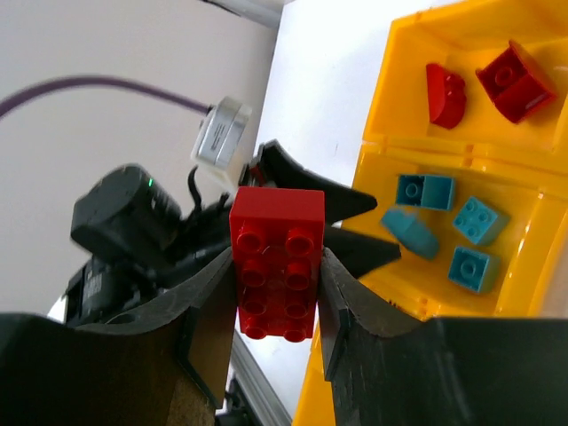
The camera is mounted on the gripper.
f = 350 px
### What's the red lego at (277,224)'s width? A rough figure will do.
Looks like 30mm.

